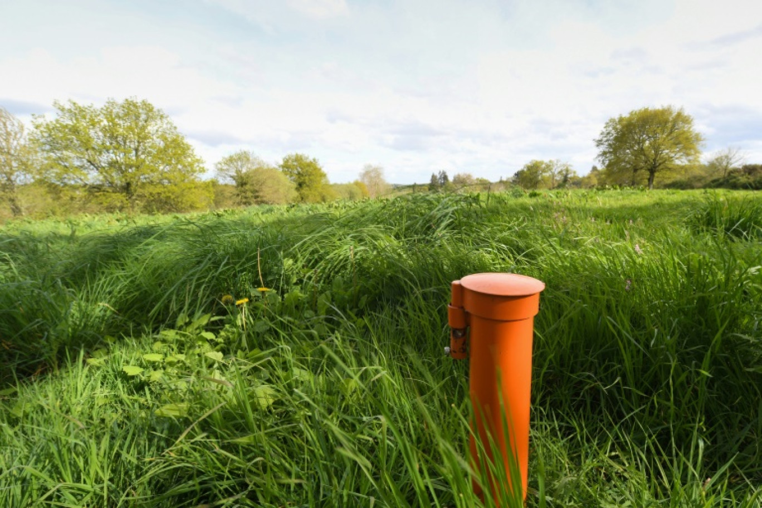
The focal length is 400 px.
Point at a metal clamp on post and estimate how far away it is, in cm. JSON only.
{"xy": [457, 325], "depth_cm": 85.3}
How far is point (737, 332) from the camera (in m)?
1.103
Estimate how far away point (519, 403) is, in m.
0.806
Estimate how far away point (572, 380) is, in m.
1.161
